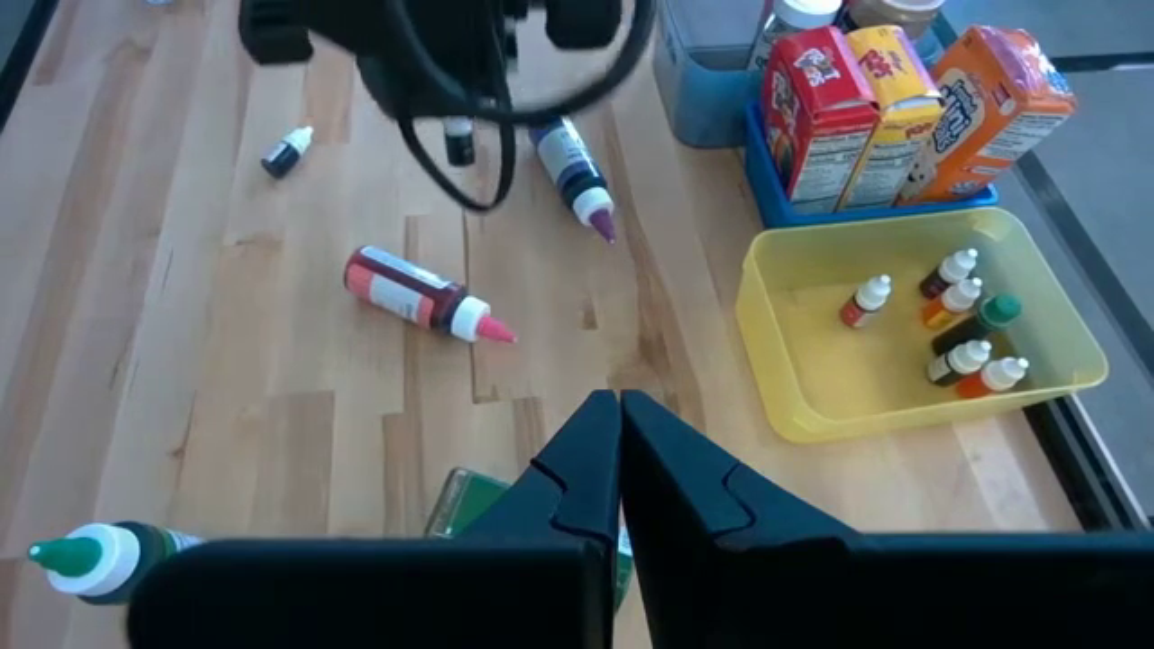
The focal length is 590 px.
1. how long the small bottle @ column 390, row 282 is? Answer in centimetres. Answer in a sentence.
Measured along its longest side, the small bottle @ column 390, row 282 is about 11.9 centimetres.
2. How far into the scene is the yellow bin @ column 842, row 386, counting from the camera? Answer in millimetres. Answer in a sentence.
Seen from the camera, the yellow bin @ column 842, row 386 lies at a depth of 387 millimetres.
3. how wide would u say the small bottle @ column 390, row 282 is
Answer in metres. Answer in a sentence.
The estimated width of the small bottle @ column 390, row 282 is 0.034 metres.
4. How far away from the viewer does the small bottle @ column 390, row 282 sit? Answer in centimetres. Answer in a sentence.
The distance from the camera to the small bottle @ column 390, row 282 is 37.3 centimetres.
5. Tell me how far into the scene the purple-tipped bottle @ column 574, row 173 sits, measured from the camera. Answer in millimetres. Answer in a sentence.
The purple-tipped bottle @ column 574, row 173 sits 423 millimetres from the camera.
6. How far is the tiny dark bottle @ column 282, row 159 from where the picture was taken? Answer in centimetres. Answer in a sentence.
The distance between the lens and the tiny dark bottle @ column 282, row 159 is 44.3 centimetres.
